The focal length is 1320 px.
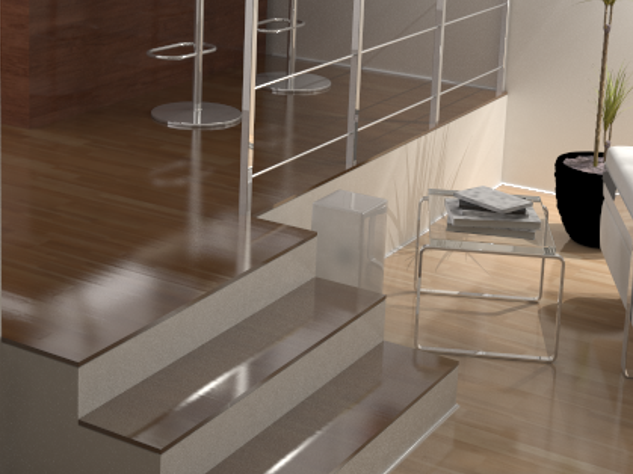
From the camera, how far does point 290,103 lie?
5867 mm

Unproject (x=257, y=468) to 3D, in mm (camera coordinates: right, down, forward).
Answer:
(-154, 577, 3451)

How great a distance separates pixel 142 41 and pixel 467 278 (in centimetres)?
178

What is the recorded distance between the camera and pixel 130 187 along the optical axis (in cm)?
459

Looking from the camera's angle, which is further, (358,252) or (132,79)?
(132,79)

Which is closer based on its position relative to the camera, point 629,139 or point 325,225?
point 325,225

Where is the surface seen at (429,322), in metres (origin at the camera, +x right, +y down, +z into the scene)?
(0.39, 0.29, 4.80)

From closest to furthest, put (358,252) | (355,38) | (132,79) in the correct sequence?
(358,252)
(355,38)
(132,79)

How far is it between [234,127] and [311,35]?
4.72ft

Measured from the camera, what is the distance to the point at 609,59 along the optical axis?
6.01 m

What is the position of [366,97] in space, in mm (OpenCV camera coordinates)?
(227, -637, 6044)

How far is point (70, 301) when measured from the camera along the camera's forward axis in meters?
3.61

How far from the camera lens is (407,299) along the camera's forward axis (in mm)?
4984

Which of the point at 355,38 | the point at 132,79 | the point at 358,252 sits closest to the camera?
the point at 358,252

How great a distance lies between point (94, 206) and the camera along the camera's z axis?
14.4 feet

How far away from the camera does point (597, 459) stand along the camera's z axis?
394 centimetres

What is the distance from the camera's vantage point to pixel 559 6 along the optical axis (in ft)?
19.8

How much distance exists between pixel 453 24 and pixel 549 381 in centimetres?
240

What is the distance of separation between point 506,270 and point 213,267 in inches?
69.0

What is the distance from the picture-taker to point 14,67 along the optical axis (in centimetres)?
520

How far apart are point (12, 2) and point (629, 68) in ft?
8.97

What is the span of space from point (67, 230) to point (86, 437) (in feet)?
3.29

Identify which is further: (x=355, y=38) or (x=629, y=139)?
(x=629, y=139)
